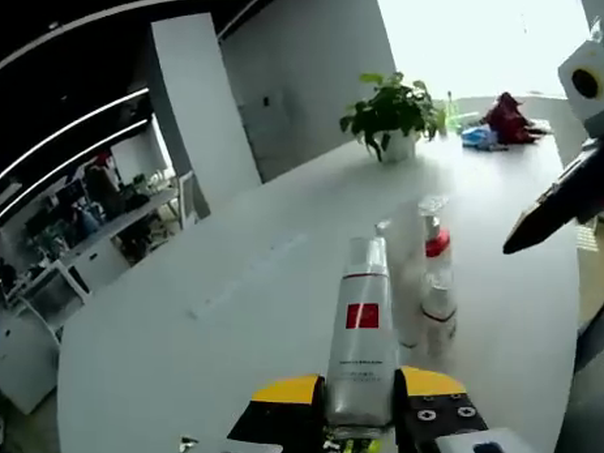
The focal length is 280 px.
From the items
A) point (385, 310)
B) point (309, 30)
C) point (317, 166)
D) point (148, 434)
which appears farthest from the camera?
point (309, 30)

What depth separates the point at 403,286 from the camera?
22.5 centimetres

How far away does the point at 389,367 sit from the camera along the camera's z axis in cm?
9.4

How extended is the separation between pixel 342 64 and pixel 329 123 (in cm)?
70.5

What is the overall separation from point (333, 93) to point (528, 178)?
2.54 metres

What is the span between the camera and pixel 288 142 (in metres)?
3.50

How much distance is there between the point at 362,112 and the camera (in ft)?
3.15

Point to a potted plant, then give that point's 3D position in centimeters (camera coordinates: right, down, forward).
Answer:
(390, 114), at (30.2, -40.3, 88.6)

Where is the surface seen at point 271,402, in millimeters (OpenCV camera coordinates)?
(-12, 60, 81)

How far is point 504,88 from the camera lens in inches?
61.70

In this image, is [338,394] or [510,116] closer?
[338,394]

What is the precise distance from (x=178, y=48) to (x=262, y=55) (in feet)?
3.87

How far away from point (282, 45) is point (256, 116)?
107.9cm

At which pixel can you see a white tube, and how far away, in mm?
(362,338), 106 mm

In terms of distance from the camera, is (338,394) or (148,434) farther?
(148,434)

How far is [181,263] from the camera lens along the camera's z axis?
2.540ft

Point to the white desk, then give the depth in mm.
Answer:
(193,338), 440 mm

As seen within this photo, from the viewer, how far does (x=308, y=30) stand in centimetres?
249.2

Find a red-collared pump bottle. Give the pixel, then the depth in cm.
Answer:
(435, 243), 24.6 cm

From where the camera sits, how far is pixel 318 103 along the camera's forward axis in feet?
9.56

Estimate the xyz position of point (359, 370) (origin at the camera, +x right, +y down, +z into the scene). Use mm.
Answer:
(21, 55, 94)
